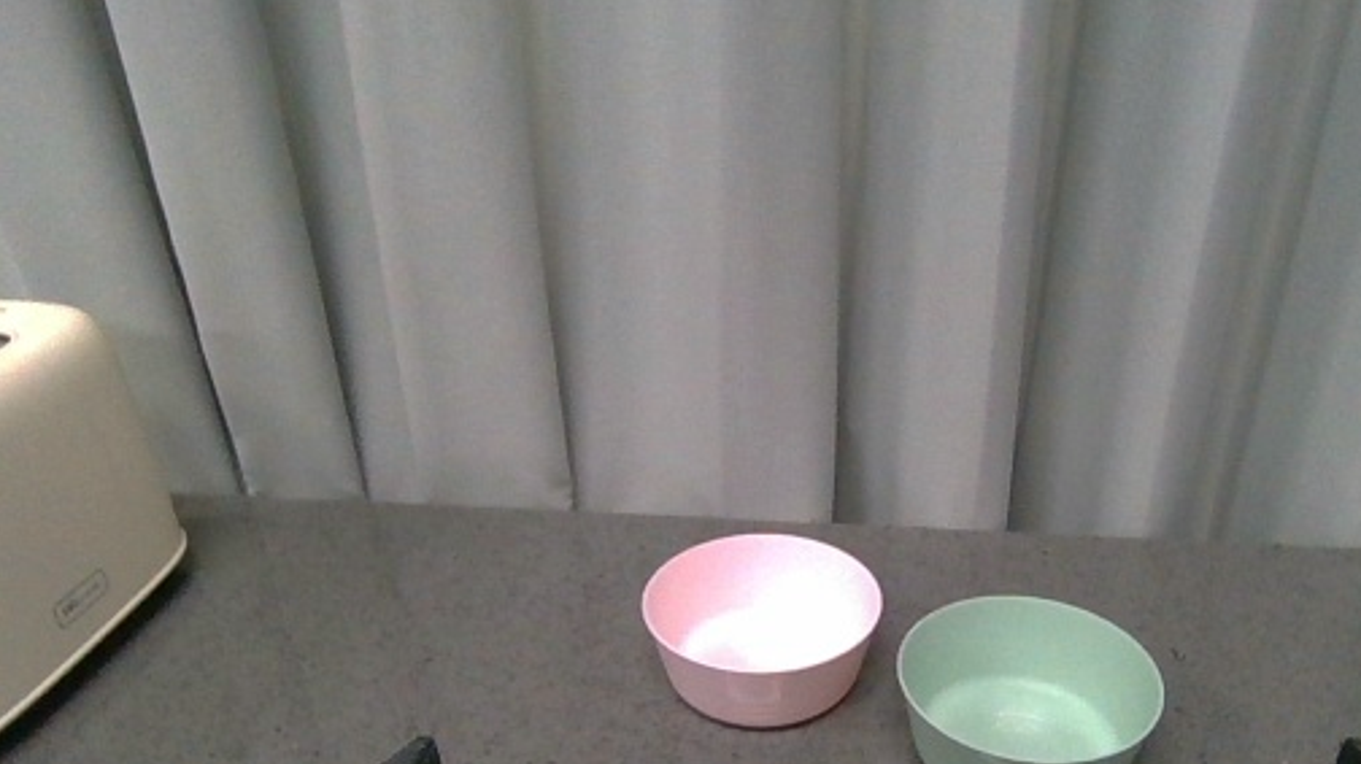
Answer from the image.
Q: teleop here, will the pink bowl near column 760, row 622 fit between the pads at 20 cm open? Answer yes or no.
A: Yes.
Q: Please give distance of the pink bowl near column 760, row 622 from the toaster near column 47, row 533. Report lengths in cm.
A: 36.2 cm or so.
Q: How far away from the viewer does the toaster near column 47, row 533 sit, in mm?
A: Estimated at 527 mm.
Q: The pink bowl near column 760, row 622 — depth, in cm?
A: About 59.6 cm from the camera.
